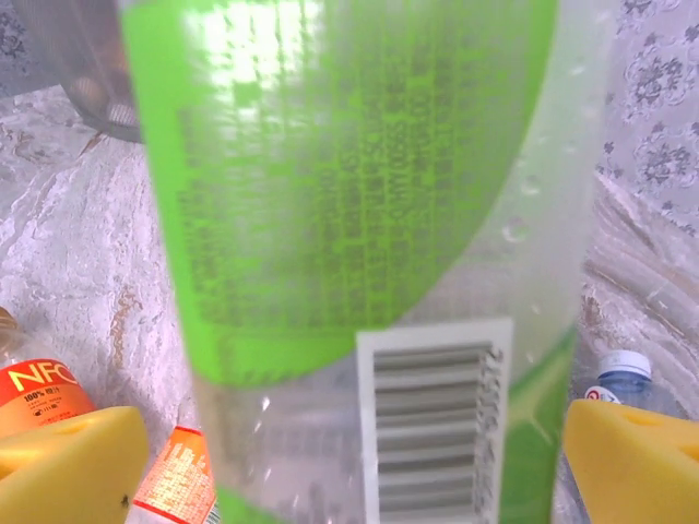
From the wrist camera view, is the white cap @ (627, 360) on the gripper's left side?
No
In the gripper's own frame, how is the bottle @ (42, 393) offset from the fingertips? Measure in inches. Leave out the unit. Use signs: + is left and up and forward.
(+6.9, -3.8, +4.5)
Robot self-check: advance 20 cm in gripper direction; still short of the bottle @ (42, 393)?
No
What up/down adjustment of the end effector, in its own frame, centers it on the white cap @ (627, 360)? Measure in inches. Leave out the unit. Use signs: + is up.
-4.6
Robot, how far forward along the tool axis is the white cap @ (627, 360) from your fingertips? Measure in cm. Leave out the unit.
16.9
